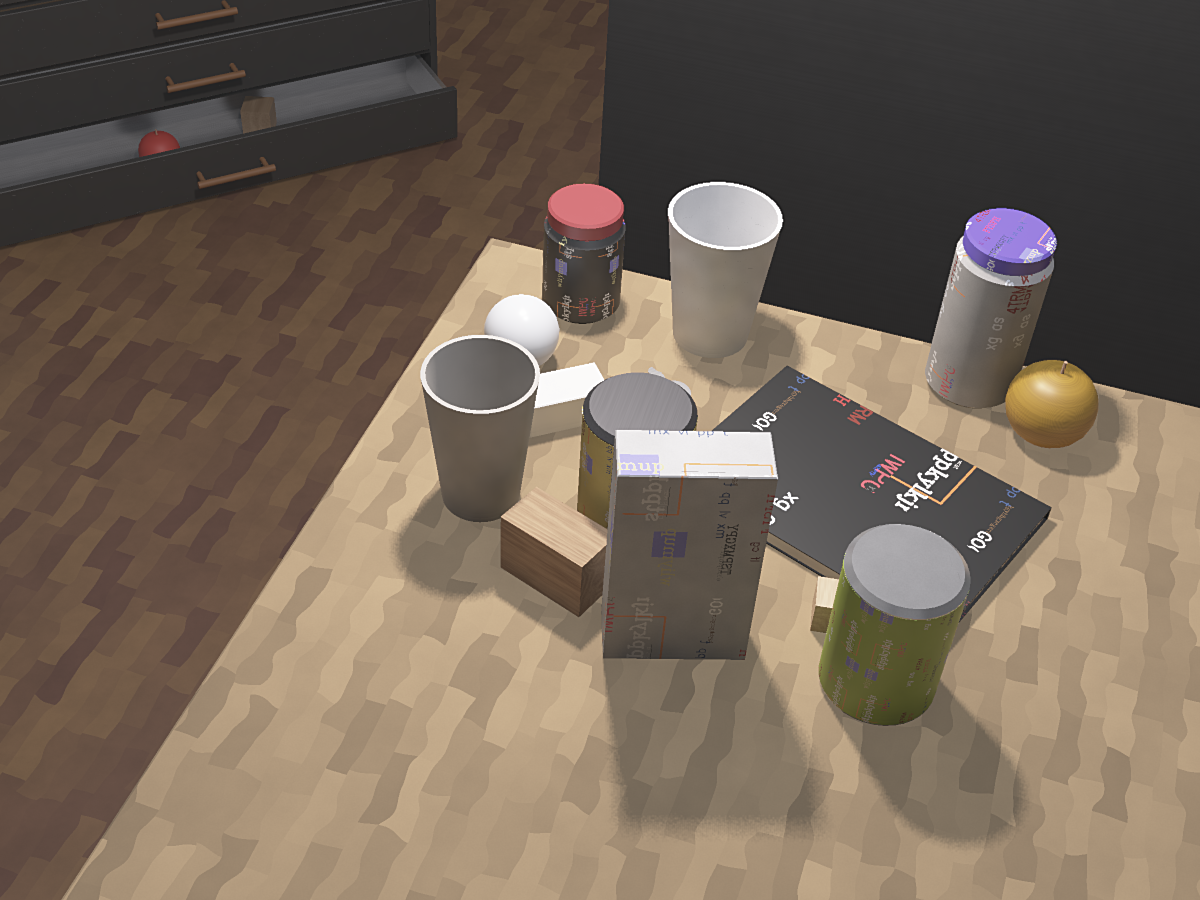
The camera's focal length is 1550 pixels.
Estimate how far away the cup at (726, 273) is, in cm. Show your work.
True size ≈ 13.0 cm
Edge pixels: (723, 183), (730, 355)
Apparent size = sqrt((730 - 723)^2 + (355 - 183)^2) = 172 px
Depth = focal length * true size / apparent size = 1550 * 13.0 / 172 = 117.2 cm
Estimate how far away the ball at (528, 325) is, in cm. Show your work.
True size ≈ 5.4 cm
Edge pixels: (494, 306), (557, 342)
Apparent size = sqrt((557 - 494)^2 + (342 - 306)^2) = 73 px
Depth = focal length * true size / apparent size = 1550 * 5.4 / 73 = 114.7 cm
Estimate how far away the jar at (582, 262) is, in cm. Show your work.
True size ≈ 10.7 cm
Edge pixels: (580, 323), (586, 184)
Apparent size = sqrt((586 - 580)^2 + (323 - 184)^2) = 139 px
Depth = focal length * true size / apparent size = 1550 * 10.7 / 139 = 119.3 cm
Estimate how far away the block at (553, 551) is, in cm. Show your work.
True size ≈ 5.9 cm
Edge pixels: (532, 586), (578, 513)
Apparent size = sqrt((578 - 532)^2 + (586 - 513)^2) = 86 px
Depth = focal length * true size / apparent size = 1550 * 5.9 / 86 = 106.3 cm
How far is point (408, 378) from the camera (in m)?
1.167
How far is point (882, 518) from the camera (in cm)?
106.9
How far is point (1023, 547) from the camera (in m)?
1.073
